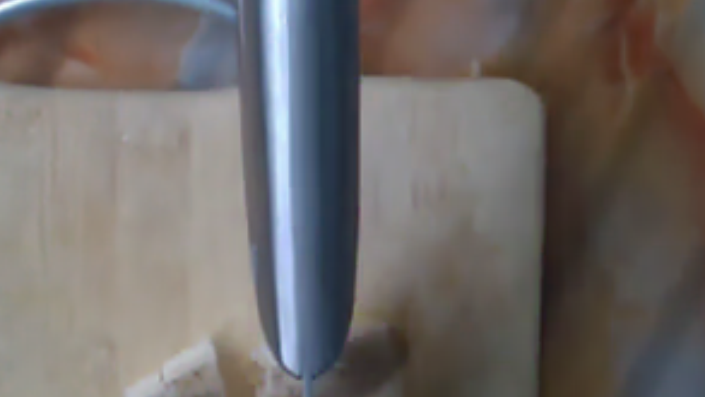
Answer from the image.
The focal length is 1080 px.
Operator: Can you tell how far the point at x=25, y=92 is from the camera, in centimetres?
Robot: 28.8 centimetres
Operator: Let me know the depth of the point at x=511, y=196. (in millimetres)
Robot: 298 millimetres
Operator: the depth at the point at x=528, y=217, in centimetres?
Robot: 29.9 centimetres
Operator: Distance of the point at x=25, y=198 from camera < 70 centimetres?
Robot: yes
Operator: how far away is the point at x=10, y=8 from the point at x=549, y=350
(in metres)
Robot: 0.181 metres
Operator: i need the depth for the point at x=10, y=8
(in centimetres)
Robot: 29.6 centimetres
